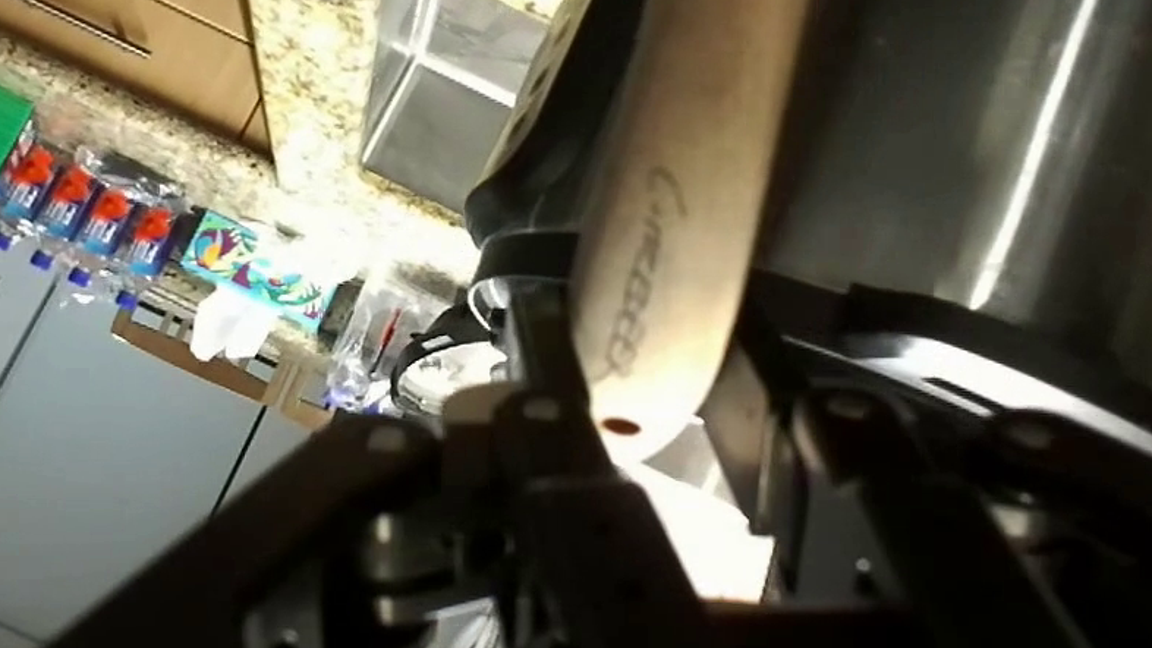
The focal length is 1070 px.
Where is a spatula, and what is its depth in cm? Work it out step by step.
Location: (713, 74)
Endpoints: (627, 69), (784, 106)
Size in the image = sqrt((784 - 627)^2 + (106 - 69)^2) = 161 px
Real size: about 2.2 cm
Depth = focal length * real size / size in the image = 1070 * 2.2 / 161 = 14.6 cm
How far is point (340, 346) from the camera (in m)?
1.57
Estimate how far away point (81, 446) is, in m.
4.97
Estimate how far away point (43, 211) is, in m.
1.67
